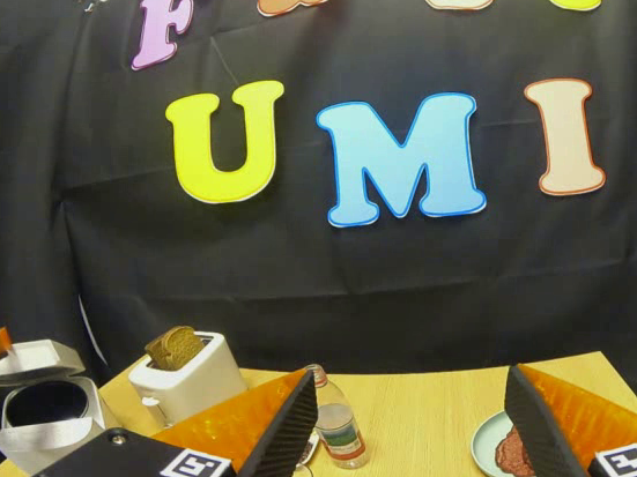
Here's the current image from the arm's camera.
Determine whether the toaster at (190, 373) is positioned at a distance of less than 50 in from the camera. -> yep
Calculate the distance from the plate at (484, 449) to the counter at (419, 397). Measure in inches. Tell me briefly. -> The Euclidean distance from the plate at (484, 449) to the counter at (419, 397) measures 8.0 in.
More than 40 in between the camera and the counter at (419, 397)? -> nope
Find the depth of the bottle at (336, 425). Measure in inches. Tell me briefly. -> The z-distance from the camera to the bottle at (336, 425) is 17.5 in.
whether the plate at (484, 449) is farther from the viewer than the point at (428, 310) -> nope
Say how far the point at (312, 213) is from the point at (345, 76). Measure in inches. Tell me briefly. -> The Euclidean distance from the point at (312, 213) to the point at (345, 76) measures 14.5 in.
